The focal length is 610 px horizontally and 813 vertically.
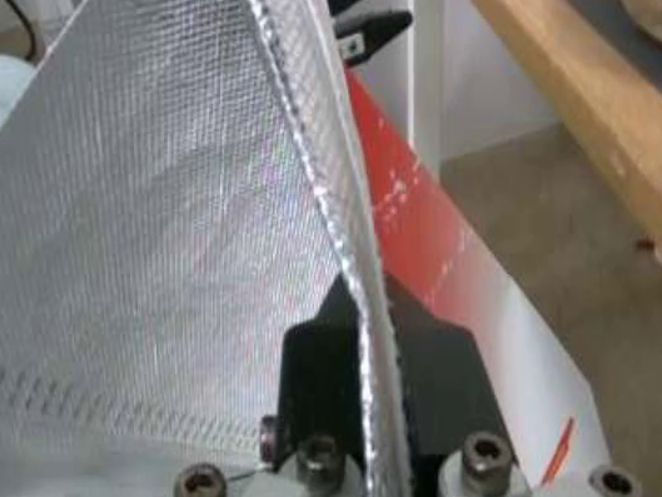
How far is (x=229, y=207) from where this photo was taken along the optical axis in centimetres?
16.9

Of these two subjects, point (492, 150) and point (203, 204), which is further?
point (492, 150)

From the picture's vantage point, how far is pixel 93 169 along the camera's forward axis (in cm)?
16.0

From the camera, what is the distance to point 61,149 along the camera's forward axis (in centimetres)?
15.5

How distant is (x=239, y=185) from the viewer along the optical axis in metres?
0.166

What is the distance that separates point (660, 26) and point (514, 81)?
127.6cm

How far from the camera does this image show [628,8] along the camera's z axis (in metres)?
0.346

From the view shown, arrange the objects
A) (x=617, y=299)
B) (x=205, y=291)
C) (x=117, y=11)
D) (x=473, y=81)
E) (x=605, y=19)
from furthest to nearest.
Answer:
(x=473, y=81) → (x=617, y=299) → (x=605, y=19) → (x=205, y=291) → (x=117, y=11)

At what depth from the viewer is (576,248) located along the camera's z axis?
1.350 m

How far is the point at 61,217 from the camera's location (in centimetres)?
16.3

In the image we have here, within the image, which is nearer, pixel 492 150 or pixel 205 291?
pixel 205 291

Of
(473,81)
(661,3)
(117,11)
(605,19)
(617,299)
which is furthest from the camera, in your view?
(473,81)

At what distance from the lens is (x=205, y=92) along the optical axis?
0.155 metres

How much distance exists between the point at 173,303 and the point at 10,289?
0.147 feet

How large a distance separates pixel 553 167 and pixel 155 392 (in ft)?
4.910

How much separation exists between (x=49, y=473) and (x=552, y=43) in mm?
326

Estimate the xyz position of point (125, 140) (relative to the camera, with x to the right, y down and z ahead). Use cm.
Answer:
(-5.3, -2.1, 15.9)

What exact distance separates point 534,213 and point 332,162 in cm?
141.1

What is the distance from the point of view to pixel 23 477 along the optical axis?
190mm

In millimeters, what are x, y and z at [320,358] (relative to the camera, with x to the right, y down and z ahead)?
(-2, 15, 111)

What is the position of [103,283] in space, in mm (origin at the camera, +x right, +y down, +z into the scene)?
(-65, 8, 174)

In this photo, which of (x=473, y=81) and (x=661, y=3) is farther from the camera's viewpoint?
(x=473, y=81)

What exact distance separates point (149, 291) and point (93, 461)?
50 millimetres
